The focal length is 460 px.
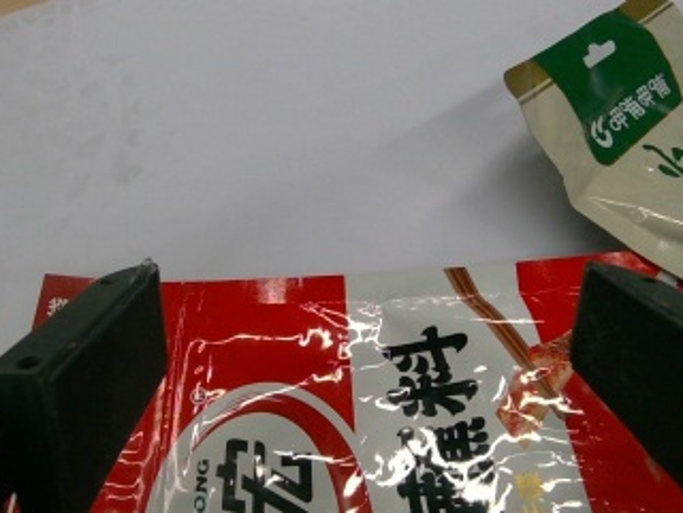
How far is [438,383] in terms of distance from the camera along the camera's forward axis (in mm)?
142

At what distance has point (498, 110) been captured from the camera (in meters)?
0.219

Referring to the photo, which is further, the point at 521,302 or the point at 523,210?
the point at 523,210

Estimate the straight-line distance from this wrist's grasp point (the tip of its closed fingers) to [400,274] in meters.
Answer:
0.052

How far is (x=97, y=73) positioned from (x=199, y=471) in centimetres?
22.1

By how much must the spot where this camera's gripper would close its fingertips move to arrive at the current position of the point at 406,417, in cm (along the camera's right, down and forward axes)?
(1.5, 4.0, 2.5)

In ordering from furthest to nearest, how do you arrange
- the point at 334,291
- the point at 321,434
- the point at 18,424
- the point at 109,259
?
the point at 109,259 → the point at 334,291 → the point at 321,434 → the point at 18,424

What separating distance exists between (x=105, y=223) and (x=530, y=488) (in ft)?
0.595

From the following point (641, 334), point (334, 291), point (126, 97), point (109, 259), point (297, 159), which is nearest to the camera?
point (641, 334)

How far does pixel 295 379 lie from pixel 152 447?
4.7 centimetres

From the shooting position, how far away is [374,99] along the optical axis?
0.227m

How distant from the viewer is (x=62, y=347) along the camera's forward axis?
0.063 m

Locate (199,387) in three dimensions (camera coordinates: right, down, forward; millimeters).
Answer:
(-45, 42, 144)

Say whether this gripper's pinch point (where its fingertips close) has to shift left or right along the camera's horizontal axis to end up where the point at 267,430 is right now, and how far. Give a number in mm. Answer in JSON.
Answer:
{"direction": "left", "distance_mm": 26}

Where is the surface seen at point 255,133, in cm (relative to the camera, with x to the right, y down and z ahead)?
(-4.1, -5.8, 21.7)

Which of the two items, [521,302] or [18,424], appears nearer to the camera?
[18,424]

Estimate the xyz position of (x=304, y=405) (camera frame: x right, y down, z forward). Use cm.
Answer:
(-1.2, 4.5, 14.2)

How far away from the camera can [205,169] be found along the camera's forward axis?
0.677 ft

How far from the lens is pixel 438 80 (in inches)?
9.14

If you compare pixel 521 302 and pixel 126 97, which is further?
pixel 126 97

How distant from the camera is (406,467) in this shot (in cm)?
13.1

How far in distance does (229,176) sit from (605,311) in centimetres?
15.9

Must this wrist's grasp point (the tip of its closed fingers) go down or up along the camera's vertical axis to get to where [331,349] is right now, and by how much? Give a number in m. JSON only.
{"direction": "down", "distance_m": 0.023}

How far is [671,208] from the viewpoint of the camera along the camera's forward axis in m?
0.161

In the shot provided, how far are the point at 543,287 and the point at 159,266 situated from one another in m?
0.140

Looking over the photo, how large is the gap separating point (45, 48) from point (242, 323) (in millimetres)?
229

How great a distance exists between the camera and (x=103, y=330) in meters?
0.070
